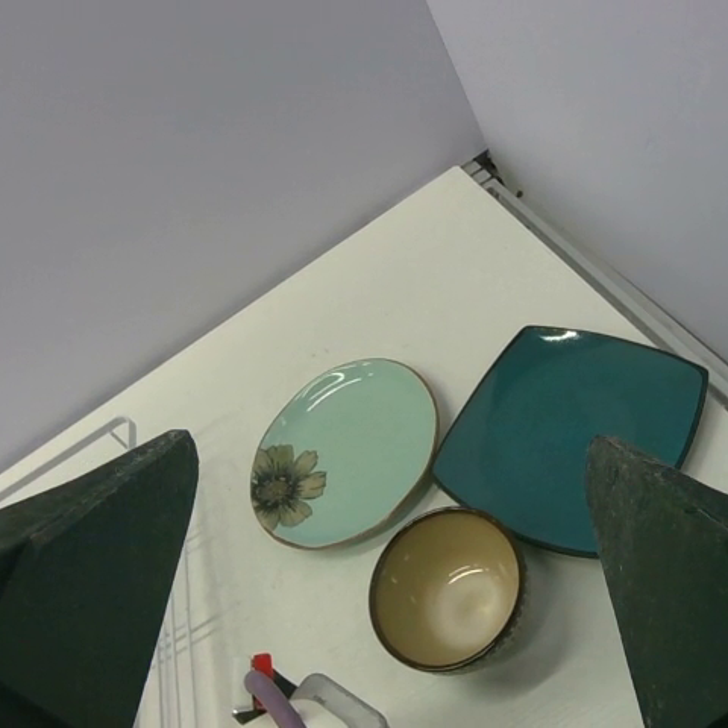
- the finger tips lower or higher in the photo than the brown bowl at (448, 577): higher
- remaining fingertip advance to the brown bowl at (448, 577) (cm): 11
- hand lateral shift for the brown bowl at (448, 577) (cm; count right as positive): 4
